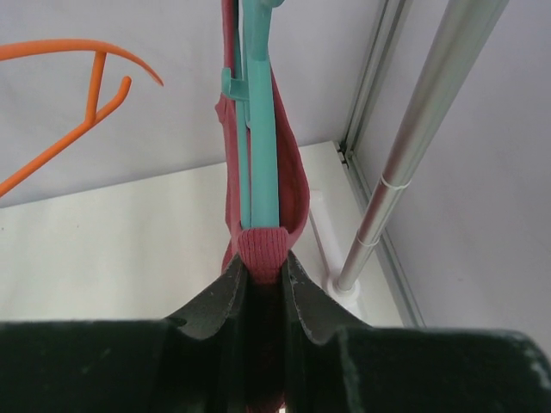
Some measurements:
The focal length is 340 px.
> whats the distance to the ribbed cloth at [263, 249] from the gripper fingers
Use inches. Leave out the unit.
1.2
